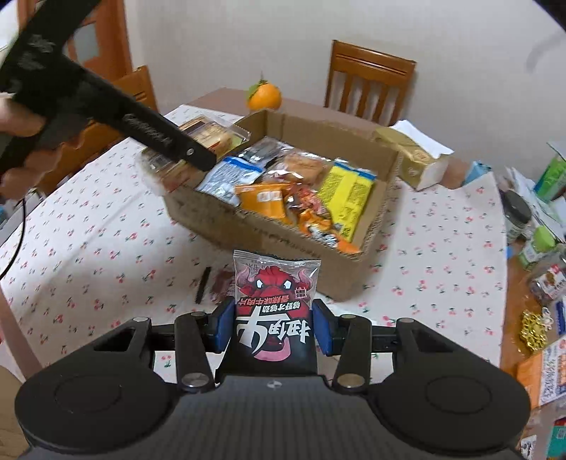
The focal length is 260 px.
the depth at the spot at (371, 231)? 25.0 centimeters.
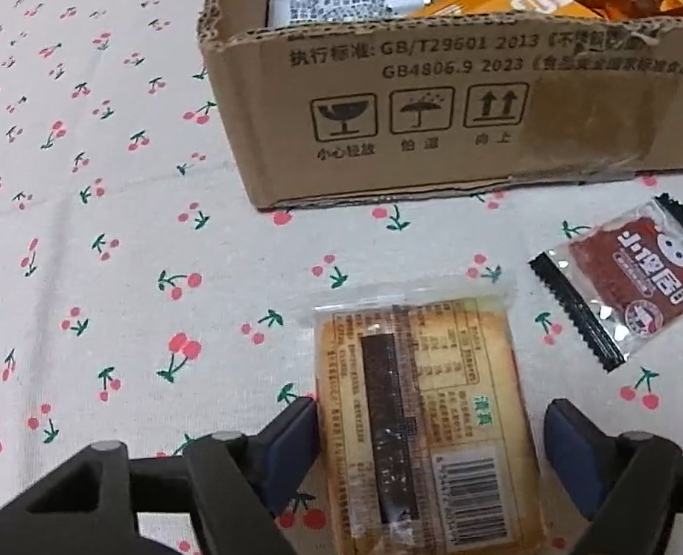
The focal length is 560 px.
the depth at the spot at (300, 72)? 15.1 centimeters.
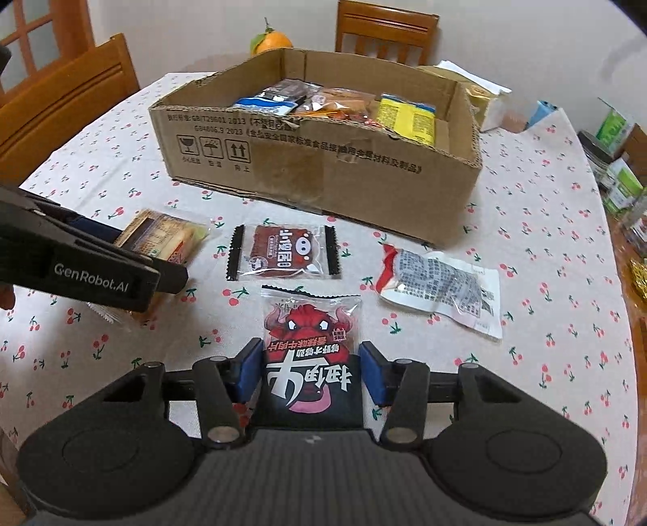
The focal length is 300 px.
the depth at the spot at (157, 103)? 19.5 centimeters.
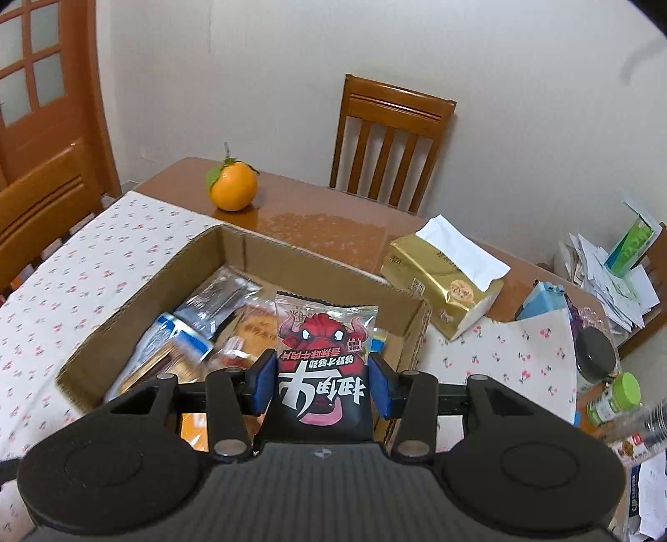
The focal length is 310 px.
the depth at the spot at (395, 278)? 38.7 centimeters.
